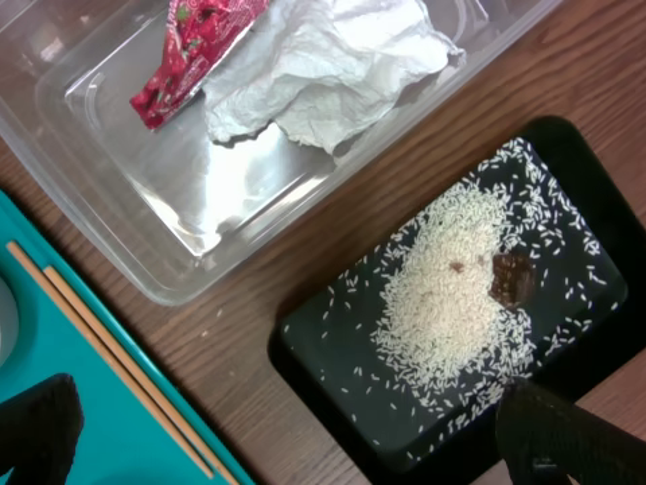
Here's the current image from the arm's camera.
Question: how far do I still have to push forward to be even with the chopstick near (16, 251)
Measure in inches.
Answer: about 8.6in

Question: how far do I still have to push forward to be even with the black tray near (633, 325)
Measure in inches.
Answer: about 8.6in

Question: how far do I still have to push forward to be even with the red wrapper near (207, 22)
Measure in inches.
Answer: about 9.8in

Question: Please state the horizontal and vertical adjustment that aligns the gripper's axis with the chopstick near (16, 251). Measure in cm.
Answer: 20.4cm left / 7.1cm down

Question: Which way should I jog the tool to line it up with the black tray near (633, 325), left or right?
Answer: right

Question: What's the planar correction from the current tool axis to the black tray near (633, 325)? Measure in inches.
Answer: 10.9in right / 5.3in down

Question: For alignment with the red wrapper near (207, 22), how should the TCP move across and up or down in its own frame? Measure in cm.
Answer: 5.4cm left / 8.3cm up

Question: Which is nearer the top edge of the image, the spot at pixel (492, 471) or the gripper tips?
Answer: the gripper tips

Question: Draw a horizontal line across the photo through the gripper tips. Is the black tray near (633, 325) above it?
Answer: yes

